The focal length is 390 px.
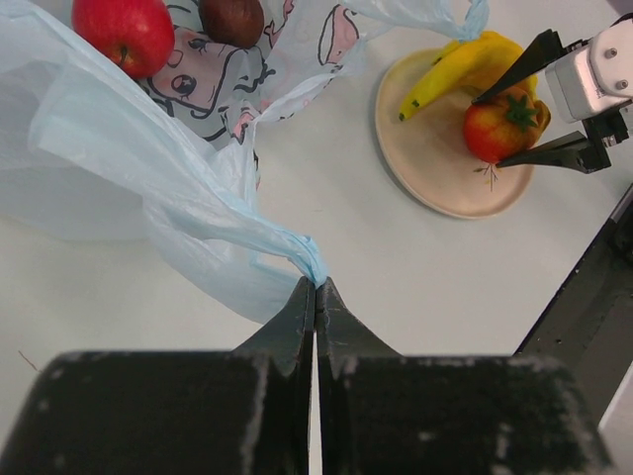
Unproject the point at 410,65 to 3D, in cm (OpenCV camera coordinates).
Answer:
(10.8, -19.8, 44.7)

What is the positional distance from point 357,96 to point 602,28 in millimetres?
444

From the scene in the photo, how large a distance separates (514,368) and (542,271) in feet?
1.573

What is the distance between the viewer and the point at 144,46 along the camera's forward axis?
32.4 centimetres

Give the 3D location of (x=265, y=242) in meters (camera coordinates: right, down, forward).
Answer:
(-0.021, 0.002, 0.153)

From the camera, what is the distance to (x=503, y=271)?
0.432 metres

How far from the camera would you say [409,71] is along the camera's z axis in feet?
1.467

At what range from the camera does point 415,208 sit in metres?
0.419

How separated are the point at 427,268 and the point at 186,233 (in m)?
0.293

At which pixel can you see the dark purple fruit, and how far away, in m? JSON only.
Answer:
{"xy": [232, 18], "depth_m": 0.364}

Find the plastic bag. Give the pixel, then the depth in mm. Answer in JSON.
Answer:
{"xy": [119, 168], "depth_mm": 175}

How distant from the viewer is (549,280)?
44.6 cm

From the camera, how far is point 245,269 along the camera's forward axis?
0.565 ft

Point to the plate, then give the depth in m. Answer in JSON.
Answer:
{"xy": [426, 163], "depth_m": 0.429}

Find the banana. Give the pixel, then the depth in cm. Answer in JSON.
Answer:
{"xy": [464, 65], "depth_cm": 39.3}

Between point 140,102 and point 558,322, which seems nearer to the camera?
point 140,102

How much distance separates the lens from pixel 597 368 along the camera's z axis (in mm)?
434

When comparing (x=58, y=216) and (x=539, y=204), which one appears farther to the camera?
(x=539, y=204)

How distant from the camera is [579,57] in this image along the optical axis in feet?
0.846

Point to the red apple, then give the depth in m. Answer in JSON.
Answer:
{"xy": [123, 32], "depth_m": 0.312}

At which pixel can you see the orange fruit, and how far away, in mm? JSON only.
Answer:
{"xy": [499, 126], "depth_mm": 393}

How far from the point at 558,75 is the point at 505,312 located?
0.251 metres

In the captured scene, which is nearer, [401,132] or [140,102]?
[140,102]
